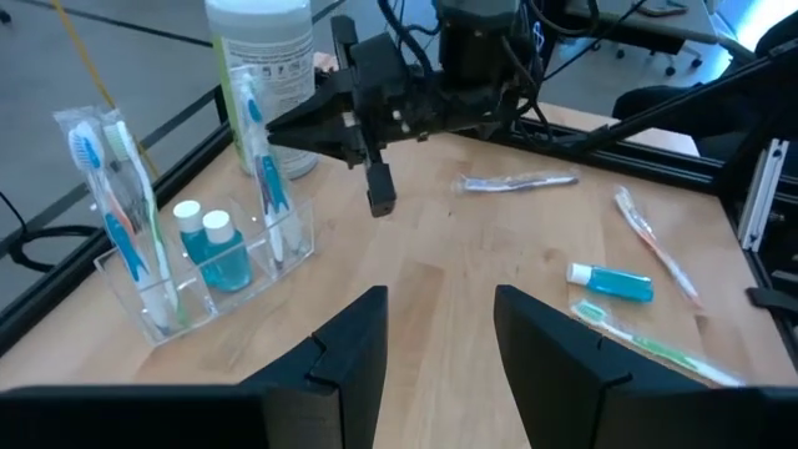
Would it be wrong to say the gripper is to the right of the white cap at pixel x=217, y=223 in the wrist camera image?
no
If this photo were mirrored side-to-side, on which side of centre would the holder at pixel x=203, y=301 be: right or left?
right
Nudging the holder at pixel x=203, y=301 so it sits further from the image's vertical centre line means moving it which way, right or left?
left
To put the white cap at pixel x=217, y=223 dead centre, is aiming the camera a bit more to the left the correct fix?
yes
